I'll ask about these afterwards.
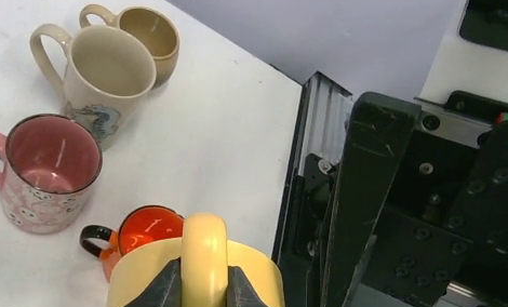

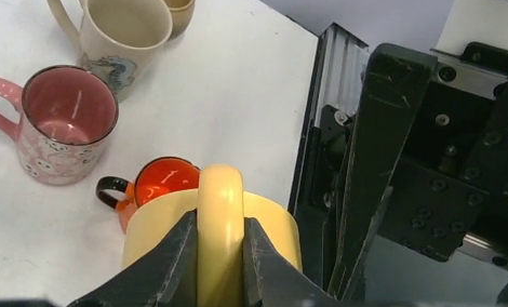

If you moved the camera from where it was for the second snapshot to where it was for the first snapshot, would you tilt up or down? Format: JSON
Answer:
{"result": "up"}
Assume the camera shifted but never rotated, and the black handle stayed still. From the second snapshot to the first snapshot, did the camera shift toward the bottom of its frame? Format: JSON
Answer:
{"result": "no"}
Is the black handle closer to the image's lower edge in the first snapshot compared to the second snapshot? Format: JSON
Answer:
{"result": "yes"}
